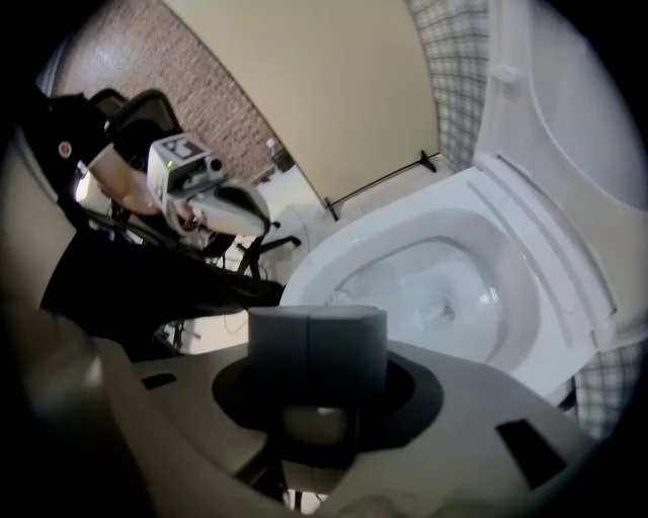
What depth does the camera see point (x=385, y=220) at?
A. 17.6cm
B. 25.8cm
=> B.
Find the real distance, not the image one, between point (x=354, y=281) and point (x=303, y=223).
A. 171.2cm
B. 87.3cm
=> B.
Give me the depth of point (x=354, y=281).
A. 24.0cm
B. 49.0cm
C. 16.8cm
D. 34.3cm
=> D.
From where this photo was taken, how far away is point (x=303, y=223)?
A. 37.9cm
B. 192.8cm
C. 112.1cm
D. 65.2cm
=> C.
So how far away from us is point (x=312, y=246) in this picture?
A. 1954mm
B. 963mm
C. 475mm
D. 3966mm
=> B.
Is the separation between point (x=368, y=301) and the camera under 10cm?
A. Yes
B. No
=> B.
